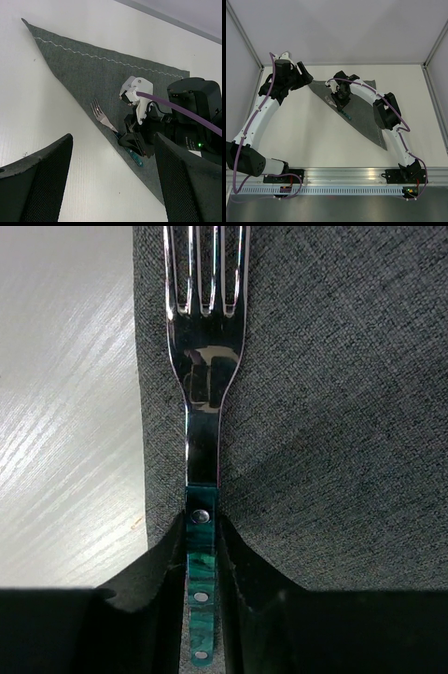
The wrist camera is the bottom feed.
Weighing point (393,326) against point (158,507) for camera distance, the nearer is point (393,326).
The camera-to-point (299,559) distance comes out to 15.8 centimeters.
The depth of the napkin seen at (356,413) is 12.2 centimeters.
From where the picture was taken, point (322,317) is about 11.0 centimeters away.
